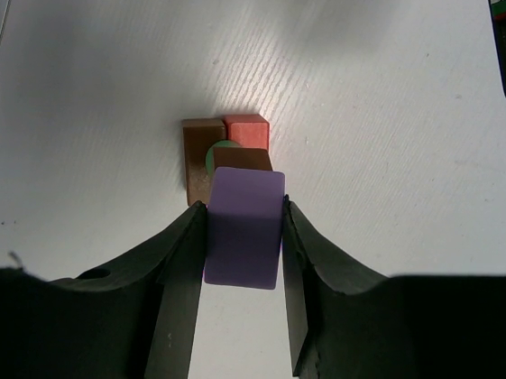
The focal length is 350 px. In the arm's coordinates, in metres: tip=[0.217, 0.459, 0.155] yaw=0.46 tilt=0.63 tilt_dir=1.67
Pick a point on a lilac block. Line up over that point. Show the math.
Lilac block: pixel (244, 226)
Spot straight below the gripper: (245, 207)
Offset right in the image ≈ -0.002 m
Offset up in the image ≈ -0.002 m
Image right, in the arm's axes = (cos(yaw), sin(yaw)) = (cos(0.46), sin(0.46)) = (0.896, 0.444)
Image up, in the arm's axes = (-sin(yaw), cos(yaw)) = (-0.444, 0.896)
Move = offset right × image right + offset up × image up = -0.002 × (0.896, 0.444) + (-0.002) × (-0.444, 0.896) = (-0.001, -0.003) m
Goal = tip + move = (0.217, 0.459) + (-0.001, -0.003) = (0.216, 0.456) m
Length of the move = √((-0.001)² + (-0.003)²) = 0.003 m
Already lined up (within 0.02 m)? 0.003 < 0.02, so yes
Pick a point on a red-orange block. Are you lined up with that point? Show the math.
Red-orange block: pixel (247, 132)
Spot straight below the gripper: (245, 207)
Offset right in the image ≈ 0.026 m
Offset up in the image ≈ 0.009 m
Image right, in the arm's axes = (cos(yaw), sin(yaw)) = (cos(0.46), sin(0.46)) = (0.896, 0.444)
Image up, in the arm's axes = (-sin(yaw), cos(yaw)) = (-0.444, 0.896)
Move = offset right × image right + offset up × image up = 0.026 × (0.896, 0.444) + 0.009 × (-0.444, 0.896) = (0.019, 0.020) m
Goal = tip + move = (0.217, 0.459) + (0.019, 0.020) = (0.236, 0.479) m
Length of the move = √(0.019² + 0.020²) = 0.028 m
Lined up (within 0.02 m)? 0.028 ≥ 0.02, so no
